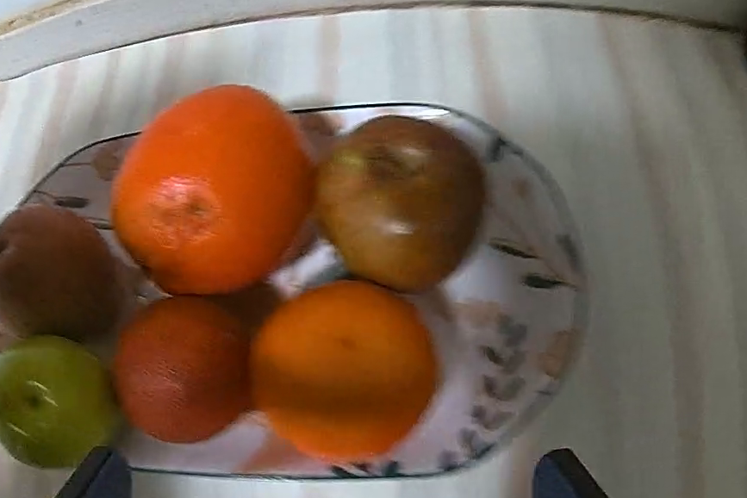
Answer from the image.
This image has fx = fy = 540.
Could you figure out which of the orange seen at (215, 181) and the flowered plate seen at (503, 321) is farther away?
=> flowered plate
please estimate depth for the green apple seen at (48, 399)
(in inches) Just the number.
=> 7
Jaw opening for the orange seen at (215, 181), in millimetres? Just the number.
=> 77
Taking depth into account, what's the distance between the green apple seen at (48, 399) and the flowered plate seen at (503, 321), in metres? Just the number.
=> 0.17
